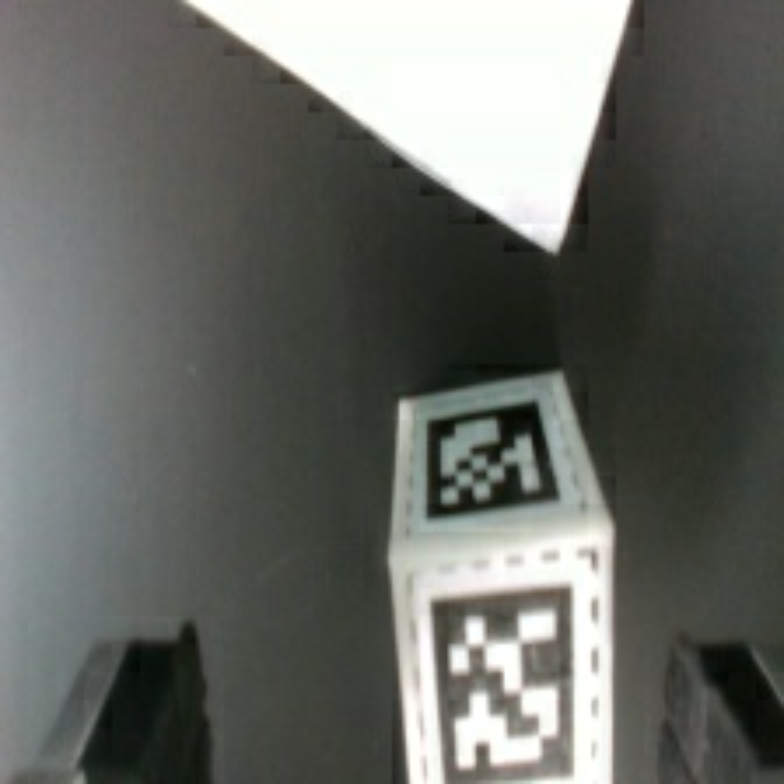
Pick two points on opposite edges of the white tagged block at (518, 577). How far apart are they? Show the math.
True span ~ 3.0 cm
Edges: (393, 577), (610, 577)
Apparent span = 610 - 393 = 217 px
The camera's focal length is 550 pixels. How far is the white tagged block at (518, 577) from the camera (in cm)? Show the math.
Distance from the camera = focal length * true span / apparent span = 550 * 3.0 / 217 = 7.6 cm
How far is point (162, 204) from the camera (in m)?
0.100
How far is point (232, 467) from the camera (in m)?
0.111
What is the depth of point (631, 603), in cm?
11.3
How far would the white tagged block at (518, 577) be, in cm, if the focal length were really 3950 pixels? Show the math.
Distance from the camera = focal length * true span / apparent span = 3950 * 3.0 / 217 = 54.6 cm
